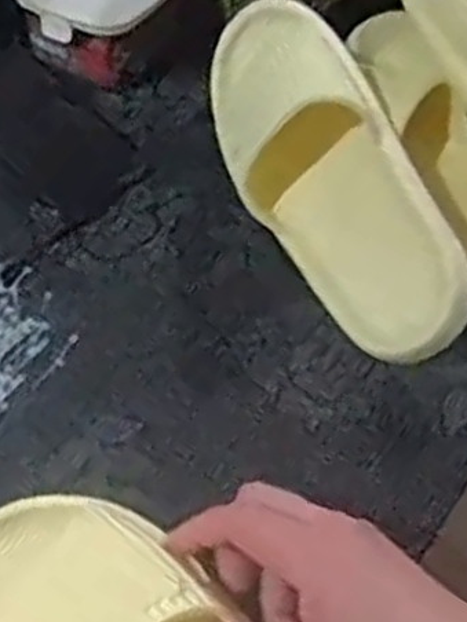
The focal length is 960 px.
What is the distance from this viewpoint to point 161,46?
70.5 cm

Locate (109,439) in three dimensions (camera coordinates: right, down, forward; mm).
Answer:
(-69, 71, 549)

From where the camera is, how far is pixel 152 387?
1.859 ft

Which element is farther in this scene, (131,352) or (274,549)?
(131,352)

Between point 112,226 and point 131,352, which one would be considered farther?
point 112,226

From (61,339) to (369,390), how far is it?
185 mm

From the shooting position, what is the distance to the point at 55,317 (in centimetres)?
58.8

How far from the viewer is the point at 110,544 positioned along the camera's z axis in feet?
1.510

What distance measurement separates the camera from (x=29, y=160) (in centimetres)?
66.2

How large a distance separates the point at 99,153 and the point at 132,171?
0.029 metres

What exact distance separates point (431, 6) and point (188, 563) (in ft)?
1.268

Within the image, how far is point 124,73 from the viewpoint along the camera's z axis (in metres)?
0.691

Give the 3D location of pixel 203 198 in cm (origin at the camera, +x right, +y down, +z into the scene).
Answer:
(-2.1, -7.7, 65.3)

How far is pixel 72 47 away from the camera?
680mm

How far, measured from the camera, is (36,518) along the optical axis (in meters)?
0.484

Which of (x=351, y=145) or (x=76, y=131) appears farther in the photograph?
(x=76, y=131)

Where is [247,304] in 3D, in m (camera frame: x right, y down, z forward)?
(0.009, -0.004, 0.600)

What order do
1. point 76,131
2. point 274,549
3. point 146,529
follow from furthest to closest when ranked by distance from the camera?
point 76,131
point 146,529
point 274,549

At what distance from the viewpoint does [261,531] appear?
440 mm

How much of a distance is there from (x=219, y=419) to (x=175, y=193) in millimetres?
175

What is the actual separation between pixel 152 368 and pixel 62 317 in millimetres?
65

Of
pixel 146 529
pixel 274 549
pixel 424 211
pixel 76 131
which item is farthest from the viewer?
pixel 76 131

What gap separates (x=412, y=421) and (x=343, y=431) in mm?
41
